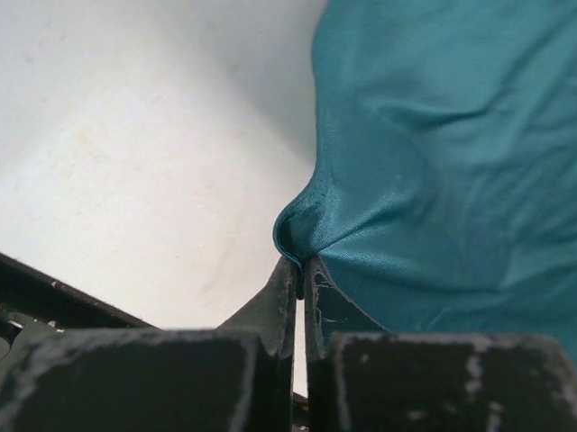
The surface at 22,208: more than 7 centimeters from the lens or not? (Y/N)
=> Y
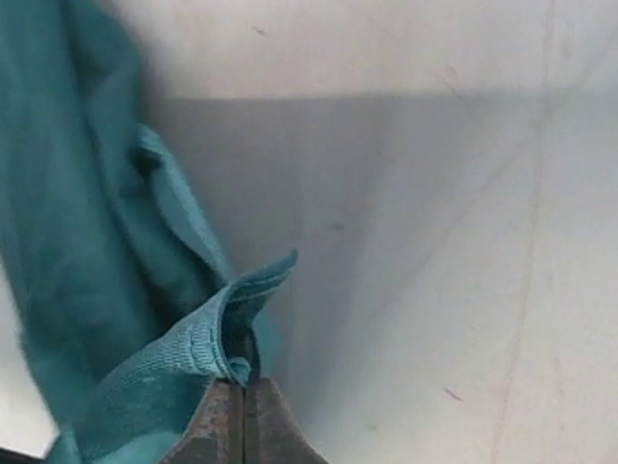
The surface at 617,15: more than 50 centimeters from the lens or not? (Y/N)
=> N
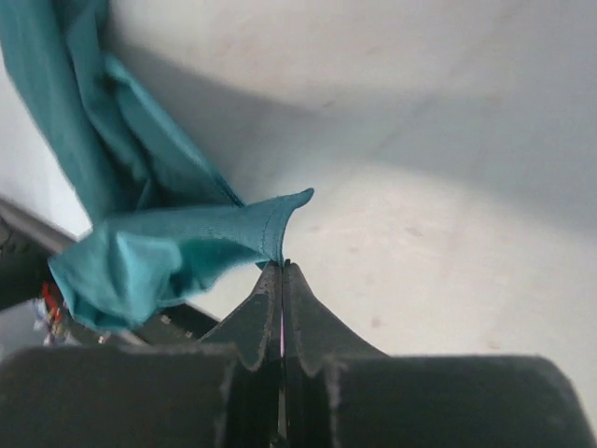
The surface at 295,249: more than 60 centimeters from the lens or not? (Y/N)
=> N
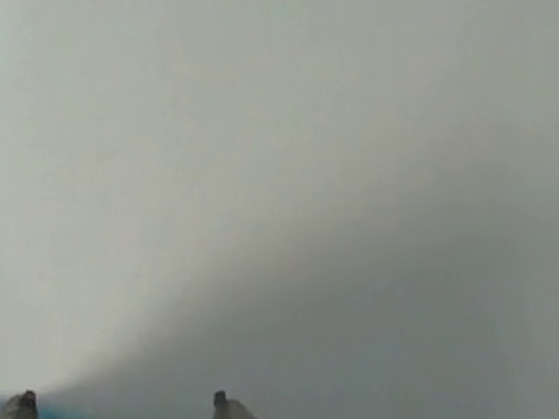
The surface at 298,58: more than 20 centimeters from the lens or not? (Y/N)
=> Y
